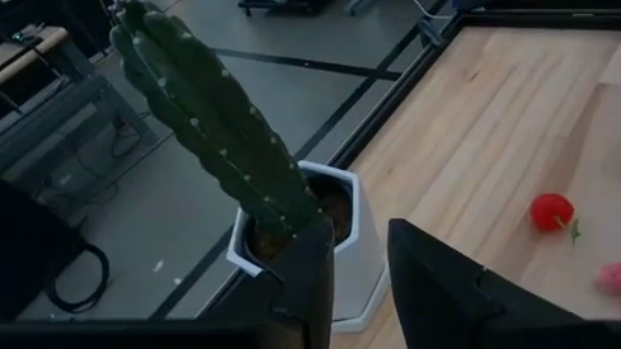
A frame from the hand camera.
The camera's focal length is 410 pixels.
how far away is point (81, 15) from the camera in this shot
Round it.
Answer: 3.2 meters.
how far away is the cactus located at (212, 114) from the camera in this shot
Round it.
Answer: 0.3 meters.
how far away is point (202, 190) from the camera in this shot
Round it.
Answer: 2.1 meters.
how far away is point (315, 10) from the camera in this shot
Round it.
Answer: 3.1 meters.
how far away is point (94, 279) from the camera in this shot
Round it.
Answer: 2.0 meters.
